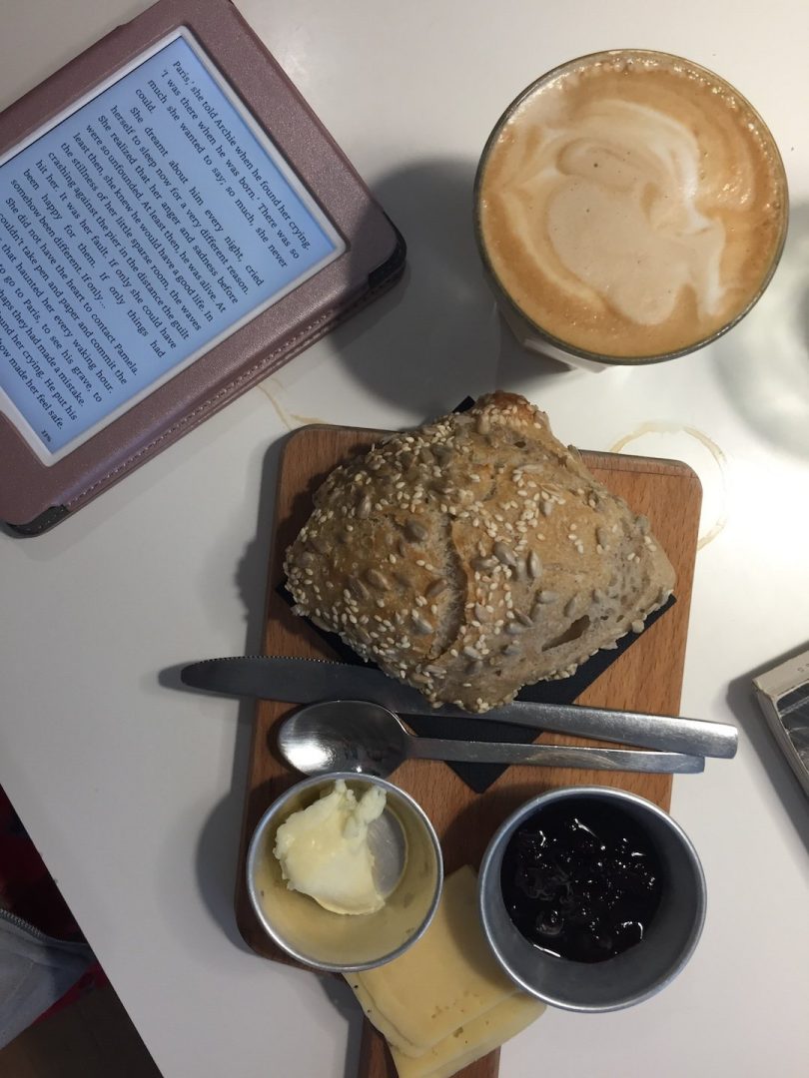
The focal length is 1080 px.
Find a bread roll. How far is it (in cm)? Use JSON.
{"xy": [475, 557], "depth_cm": 33.6}
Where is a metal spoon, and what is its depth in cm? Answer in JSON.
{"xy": [395, 745], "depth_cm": 38.6}
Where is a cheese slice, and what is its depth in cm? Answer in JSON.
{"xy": [436, 975], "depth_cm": 38.1}
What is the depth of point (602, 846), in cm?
37.2
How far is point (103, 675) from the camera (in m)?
0.406
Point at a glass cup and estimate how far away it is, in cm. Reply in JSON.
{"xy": [638, 207], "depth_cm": 33.1}
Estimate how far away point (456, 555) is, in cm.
33.8
